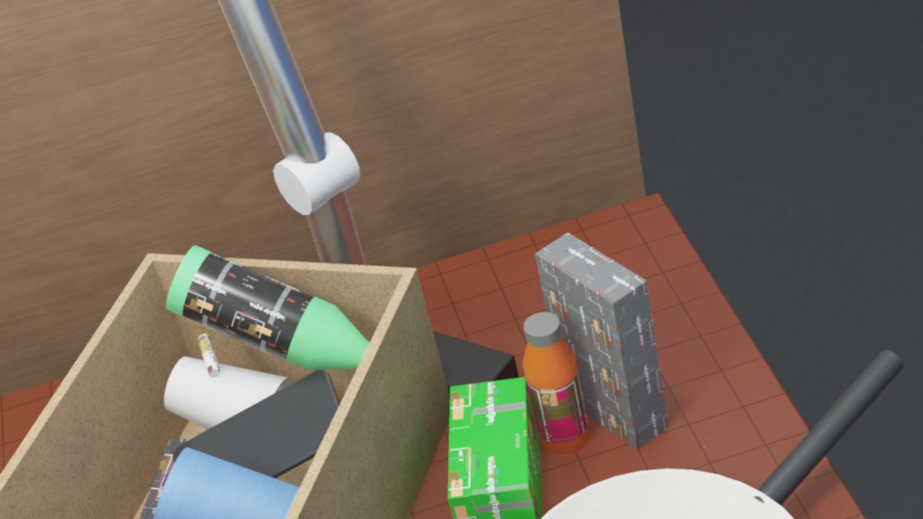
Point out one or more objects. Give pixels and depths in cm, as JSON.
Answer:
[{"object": "battery", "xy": [208, 355], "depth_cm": 138.9}, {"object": "bottle", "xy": [554, 386], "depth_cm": 134.2}]

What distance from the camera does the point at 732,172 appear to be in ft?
9.868

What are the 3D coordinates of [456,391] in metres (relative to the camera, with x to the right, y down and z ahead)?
(-0.004, 0.113, 1.361)

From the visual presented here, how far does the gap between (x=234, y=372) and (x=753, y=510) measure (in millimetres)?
458

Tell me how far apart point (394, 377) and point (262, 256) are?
16.37 inches

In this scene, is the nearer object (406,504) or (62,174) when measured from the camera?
(406,504)

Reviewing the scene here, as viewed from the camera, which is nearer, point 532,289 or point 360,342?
point 360,342

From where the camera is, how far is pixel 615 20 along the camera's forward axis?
64.24 inches

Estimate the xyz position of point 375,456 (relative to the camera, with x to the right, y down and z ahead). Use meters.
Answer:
(-0.069, 0.159, 1.290)

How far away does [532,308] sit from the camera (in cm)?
155.0

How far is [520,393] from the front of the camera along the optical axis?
52.96 inches

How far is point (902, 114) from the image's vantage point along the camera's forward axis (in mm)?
3050

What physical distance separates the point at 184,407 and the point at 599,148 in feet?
1.863

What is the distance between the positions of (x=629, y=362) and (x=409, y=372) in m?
0.186

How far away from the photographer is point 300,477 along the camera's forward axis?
1.425 m

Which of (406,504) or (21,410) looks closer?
(406,504)

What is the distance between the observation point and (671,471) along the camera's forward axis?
1293mm

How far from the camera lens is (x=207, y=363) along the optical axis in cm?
138.4
